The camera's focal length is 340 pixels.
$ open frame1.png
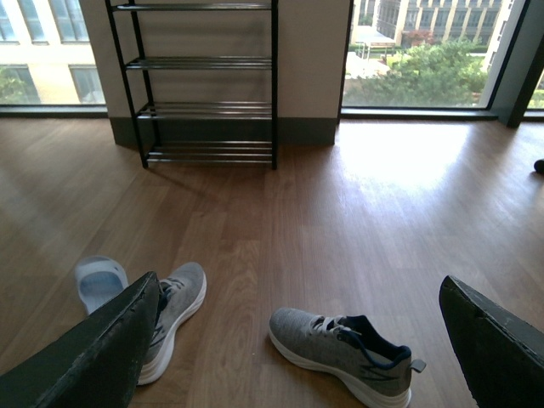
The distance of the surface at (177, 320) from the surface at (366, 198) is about 695 mm.
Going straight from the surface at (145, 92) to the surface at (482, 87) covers 1557 mm.
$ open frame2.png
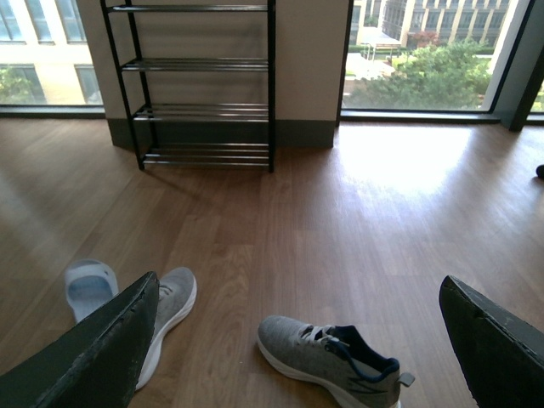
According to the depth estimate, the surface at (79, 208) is 995 mm from the camera.
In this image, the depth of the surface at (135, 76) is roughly 1162 mm.
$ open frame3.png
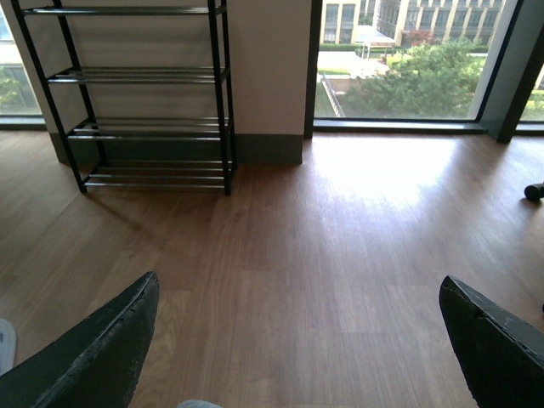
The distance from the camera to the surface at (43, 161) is 1275 mm.
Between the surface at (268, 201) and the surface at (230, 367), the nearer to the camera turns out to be the surface at (230, 367).
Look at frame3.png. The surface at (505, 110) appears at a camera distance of 1442 mm.
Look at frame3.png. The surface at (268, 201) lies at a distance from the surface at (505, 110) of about 1157 mm.
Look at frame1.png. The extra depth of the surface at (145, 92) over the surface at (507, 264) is 417 mm.
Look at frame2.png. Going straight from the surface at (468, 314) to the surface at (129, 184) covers 1159 mm.
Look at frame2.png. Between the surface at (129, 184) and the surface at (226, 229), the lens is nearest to the surface at (226, 229).
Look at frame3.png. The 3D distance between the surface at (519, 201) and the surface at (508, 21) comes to 803 mm.
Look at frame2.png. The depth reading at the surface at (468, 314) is 85 mm.
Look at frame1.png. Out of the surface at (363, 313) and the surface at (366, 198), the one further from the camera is the surface at (366, 198).
